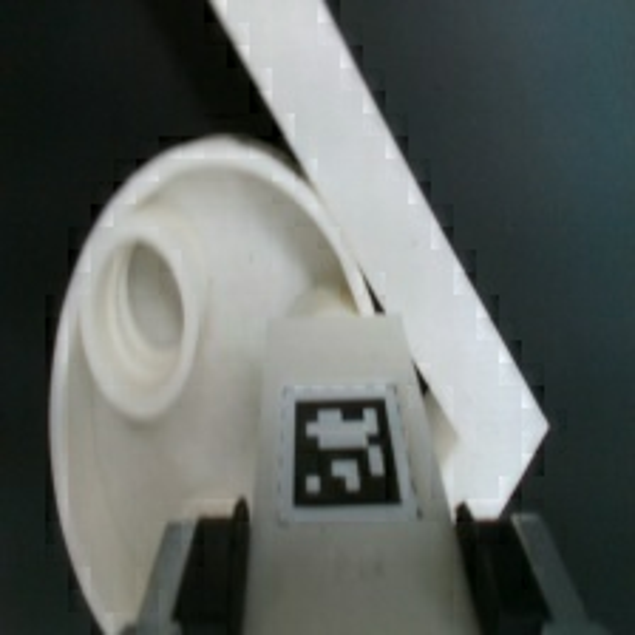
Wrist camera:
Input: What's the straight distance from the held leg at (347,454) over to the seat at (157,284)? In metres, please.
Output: 0.090 metres.
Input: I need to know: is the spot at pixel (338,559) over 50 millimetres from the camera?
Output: Yes.
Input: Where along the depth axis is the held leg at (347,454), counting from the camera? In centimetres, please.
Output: 8.1 centimetres.
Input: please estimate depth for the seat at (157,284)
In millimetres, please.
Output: 146 millimetres.
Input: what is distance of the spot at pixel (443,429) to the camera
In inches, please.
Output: 5.6 inches.
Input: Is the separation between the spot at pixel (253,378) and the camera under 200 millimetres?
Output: Yes.
